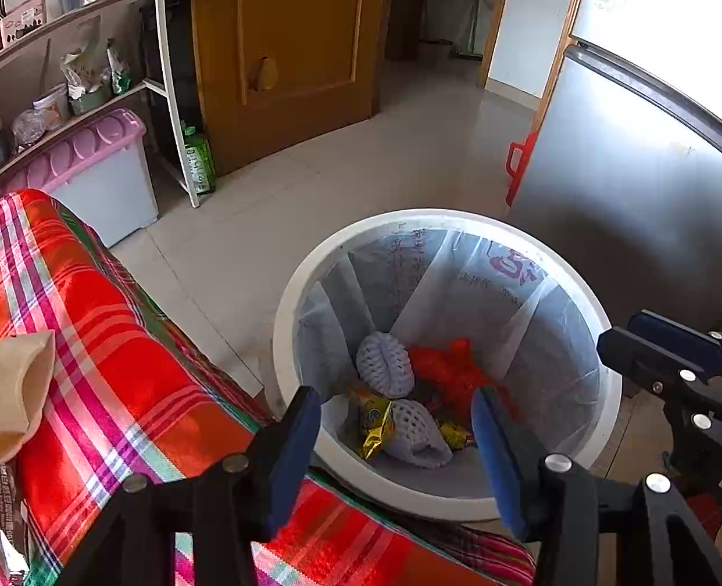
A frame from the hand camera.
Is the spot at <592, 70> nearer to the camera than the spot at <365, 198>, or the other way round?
spot at <592, 70>
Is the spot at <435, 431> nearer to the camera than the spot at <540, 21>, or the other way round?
spot at <435, 431>
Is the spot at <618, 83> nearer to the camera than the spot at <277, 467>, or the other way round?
spot at <277, 467>
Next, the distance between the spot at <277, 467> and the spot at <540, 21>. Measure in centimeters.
247
